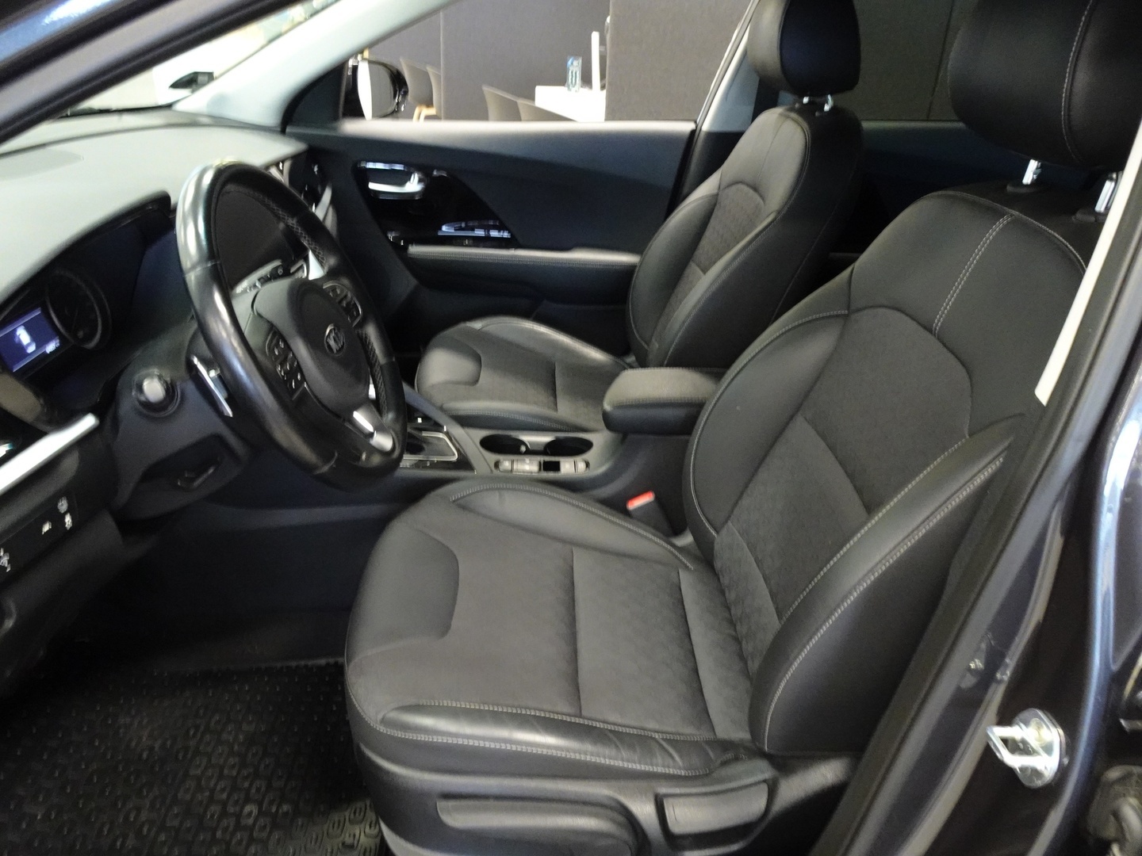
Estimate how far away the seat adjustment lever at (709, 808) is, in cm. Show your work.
Endpoints: (665, 817), (767, 802)
Physical size ≈ 11.0 cm
Apparent size = √((767 - 665)² + (817 - 802)²) = 103 px
Focal length ≈ 790 px
Distance = focal length × physical size / apparent size = 790 × 11.0 / 103 = 84.4 cm
